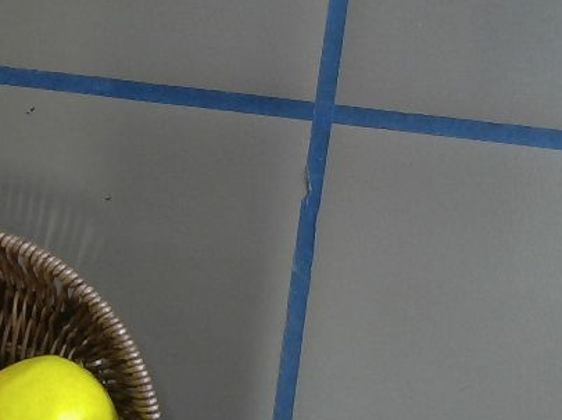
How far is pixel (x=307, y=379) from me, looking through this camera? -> 340 mm or so.
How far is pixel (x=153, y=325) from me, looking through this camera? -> 345 mm or so.
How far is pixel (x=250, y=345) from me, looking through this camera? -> 341 mm or so.
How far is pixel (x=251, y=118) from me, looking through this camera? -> 338 mm or so.
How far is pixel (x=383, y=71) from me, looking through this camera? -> 331 mm or so.
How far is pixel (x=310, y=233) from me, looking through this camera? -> 338 mm or so.
